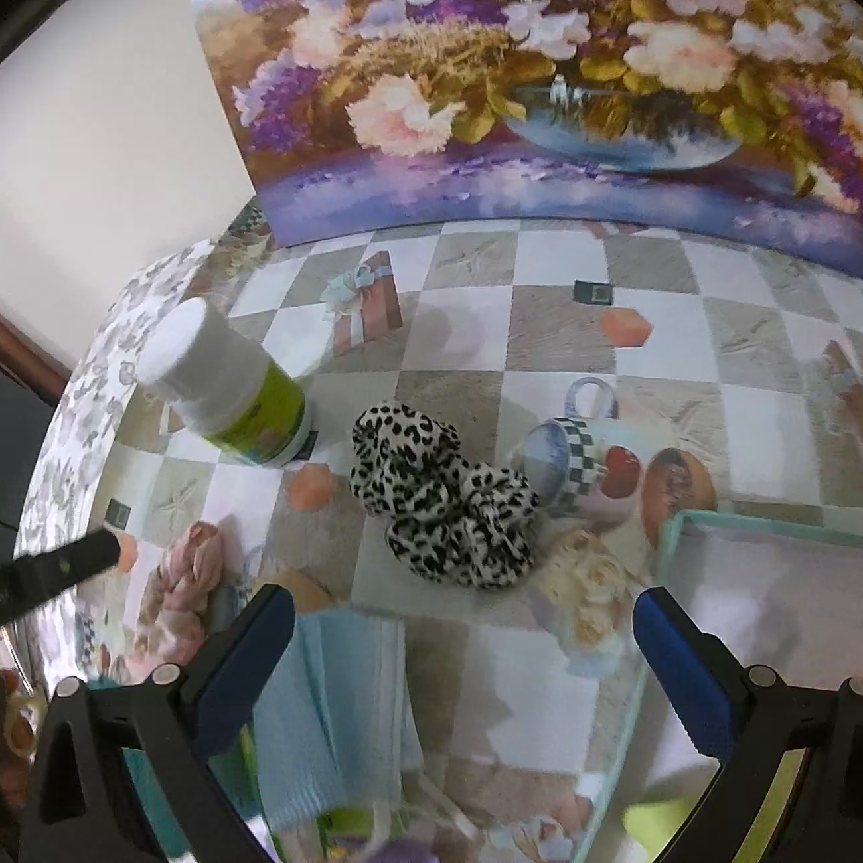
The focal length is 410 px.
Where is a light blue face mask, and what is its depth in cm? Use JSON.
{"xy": [336, 738], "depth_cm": 12.6}
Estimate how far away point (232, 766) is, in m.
0.136
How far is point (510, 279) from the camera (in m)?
0.247
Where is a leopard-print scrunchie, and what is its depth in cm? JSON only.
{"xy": [461, 520], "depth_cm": 17.7}
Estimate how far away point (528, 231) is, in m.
0.265
